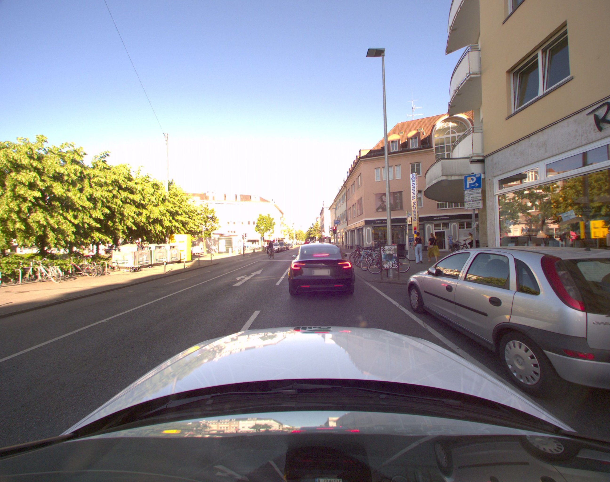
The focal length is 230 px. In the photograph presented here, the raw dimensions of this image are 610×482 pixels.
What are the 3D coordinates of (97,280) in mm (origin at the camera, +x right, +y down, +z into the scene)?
(-10090, 1907, 10851)

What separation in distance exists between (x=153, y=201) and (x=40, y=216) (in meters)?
6.78

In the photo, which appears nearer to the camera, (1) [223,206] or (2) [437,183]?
(2) [437,183]

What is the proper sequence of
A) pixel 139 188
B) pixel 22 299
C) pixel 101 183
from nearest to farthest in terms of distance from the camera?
1. pixel 22 299
2. pixel 101 183
3. pixel 139 188

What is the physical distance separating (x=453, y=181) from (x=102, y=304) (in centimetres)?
1257

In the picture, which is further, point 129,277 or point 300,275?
point 129,277

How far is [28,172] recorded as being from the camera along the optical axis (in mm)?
10000

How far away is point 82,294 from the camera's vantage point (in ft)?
26.2

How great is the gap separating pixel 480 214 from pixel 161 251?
1974 centimetres

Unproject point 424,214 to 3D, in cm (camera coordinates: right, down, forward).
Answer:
(1261, -276, 2507)

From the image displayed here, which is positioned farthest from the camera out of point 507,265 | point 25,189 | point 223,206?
point 223,206

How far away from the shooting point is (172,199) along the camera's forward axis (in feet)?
65.0

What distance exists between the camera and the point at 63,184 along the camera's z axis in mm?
11480

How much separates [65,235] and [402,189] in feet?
89.7

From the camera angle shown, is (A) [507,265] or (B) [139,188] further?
(B) [139,188]

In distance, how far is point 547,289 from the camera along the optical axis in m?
2.13

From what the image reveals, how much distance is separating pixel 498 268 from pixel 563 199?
42.8ft

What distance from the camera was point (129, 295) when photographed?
7413 mm

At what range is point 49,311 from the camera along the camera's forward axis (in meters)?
6.06

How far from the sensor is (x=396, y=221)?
26.0 m

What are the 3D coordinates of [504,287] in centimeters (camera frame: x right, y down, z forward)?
(221, 53, 259)

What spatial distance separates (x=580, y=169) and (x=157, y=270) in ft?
62.5

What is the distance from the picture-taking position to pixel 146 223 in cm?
1648
